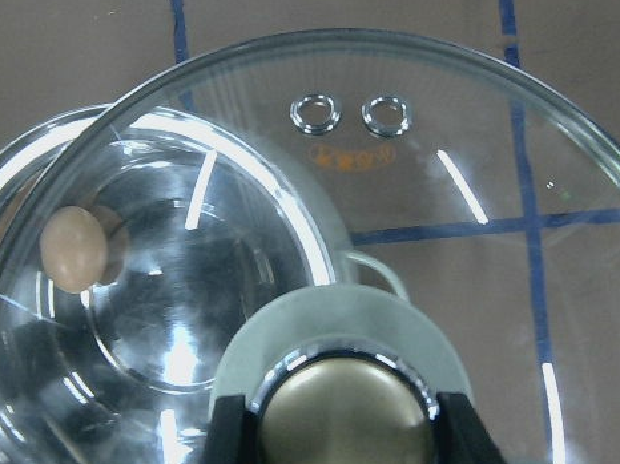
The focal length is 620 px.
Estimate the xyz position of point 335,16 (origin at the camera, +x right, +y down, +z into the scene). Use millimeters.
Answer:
(19, -160, 455)

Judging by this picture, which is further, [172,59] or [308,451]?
[172,59]

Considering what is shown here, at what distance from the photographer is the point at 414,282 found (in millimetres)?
454

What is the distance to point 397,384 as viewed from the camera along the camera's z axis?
14.7 centimetres

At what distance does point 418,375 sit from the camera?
0.492 ft

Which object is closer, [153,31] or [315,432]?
[315,432]

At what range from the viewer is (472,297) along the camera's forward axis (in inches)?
17.69

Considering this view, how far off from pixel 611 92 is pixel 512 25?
0.082m

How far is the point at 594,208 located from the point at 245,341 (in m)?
0.341

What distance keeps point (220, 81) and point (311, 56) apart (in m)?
0.037

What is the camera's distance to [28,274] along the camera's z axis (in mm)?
230

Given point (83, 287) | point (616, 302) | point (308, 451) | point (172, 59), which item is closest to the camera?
point (308, 451)

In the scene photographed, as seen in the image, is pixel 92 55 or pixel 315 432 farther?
pixel 92 55

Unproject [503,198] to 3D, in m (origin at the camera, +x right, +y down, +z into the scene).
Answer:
(0.137, -0.024, 0.442)

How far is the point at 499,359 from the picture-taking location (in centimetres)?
44.9

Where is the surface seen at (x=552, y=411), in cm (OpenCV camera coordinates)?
(17.1, 12.6, 44.6)

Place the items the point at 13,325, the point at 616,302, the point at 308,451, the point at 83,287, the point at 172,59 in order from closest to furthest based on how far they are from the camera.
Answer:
the point at 308,451 < the point at 13,325 < the point at 83,287 < the point at 616,302 < the point at 172,59

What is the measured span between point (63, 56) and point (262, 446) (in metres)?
0.428

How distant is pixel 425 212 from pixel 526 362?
128 millimetres

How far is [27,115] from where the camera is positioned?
1.600 ft

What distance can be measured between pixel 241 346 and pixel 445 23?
348 mm

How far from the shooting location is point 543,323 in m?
0.444

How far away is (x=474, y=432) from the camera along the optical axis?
0.133 meters
